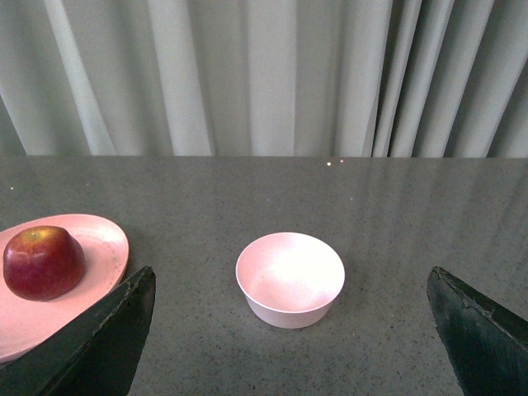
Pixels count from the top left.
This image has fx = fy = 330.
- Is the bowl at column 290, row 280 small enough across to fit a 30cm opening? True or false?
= true
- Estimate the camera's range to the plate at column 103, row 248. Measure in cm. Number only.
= 46.7
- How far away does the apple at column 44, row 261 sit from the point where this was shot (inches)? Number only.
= 14.5
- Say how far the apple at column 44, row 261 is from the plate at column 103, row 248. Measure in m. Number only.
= 0.100
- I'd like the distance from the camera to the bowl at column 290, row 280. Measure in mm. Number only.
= 426
